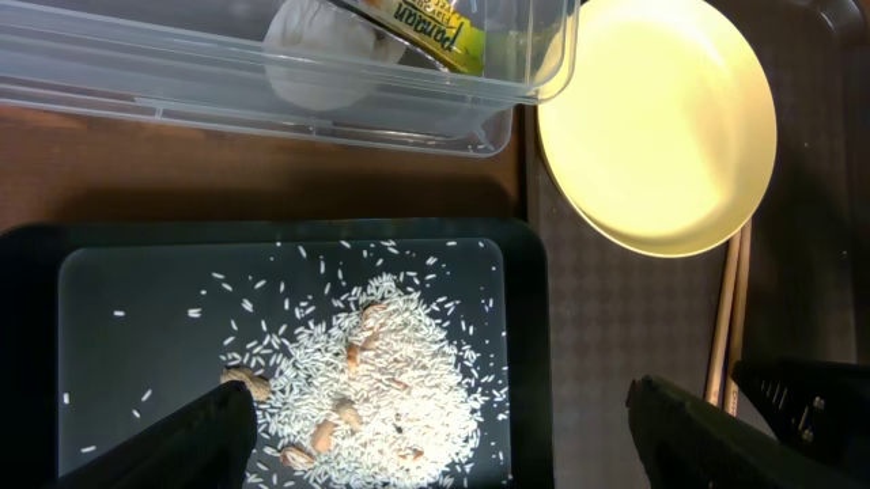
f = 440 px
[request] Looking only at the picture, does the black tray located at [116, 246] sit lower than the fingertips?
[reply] no
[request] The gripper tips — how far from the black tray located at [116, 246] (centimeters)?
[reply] approximately 22.2 centimetres
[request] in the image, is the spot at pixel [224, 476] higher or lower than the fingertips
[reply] lower
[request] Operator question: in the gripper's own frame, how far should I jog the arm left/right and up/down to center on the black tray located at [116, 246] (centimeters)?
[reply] left by 17.1 centimetres and down by 3.1 centimetres
